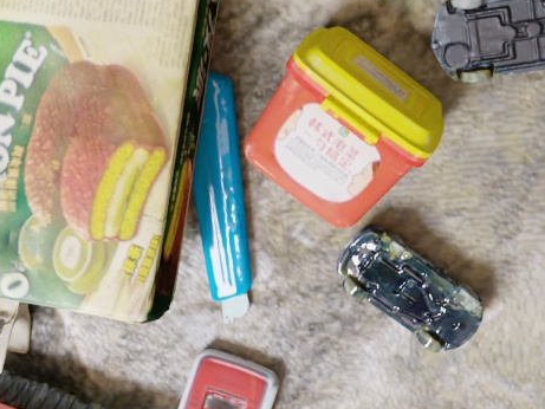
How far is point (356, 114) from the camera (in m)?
0.556
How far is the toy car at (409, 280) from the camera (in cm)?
63.1
